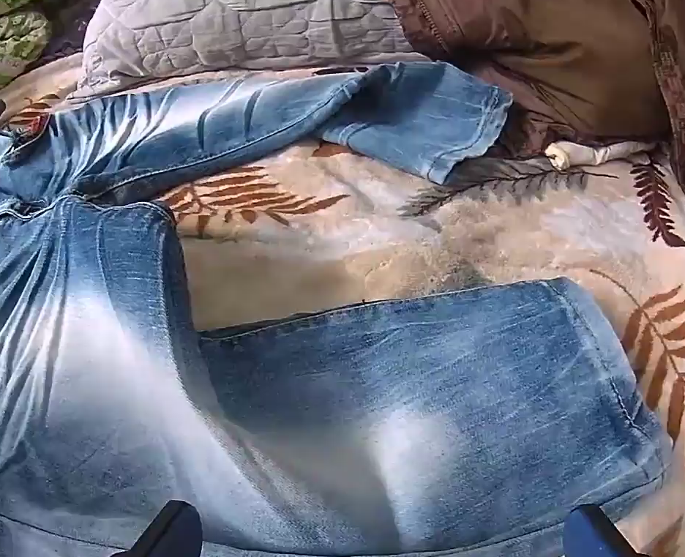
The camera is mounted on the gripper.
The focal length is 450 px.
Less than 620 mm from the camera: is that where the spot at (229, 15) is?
Yes

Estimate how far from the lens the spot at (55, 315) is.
227 mm

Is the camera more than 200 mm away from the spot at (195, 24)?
Yes

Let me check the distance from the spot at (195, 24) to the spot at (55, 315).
385 mm

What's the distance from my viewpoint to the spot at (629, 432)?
171 mm

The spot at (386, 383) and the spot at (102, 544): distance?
141 mm

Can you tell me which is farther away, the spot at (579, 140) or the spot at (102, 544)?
The spot at (579, 140)

